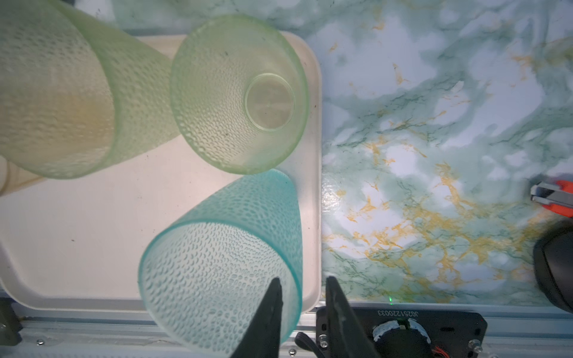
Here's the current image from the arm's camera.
Relative to the camera, the spot at pixel 470,177 sits at a depth of 19.4 centimetres.
Seen from the camera, the spot at pixel 451,314 lies further off than the spot at pixel 343,162 by about 4.2 centimetres.
Between the spot at pixel 362,283 and the spot at pixel 135,106, the greater distance from the camera belongs to the spot at pixel 362,283.
From the spot at pixel 135,106 to the spot at pixel 176,156 it is 11.1 centimetres.
The picture puts the spot at pixel 513,244 at a depth of 21.2 centimetres.
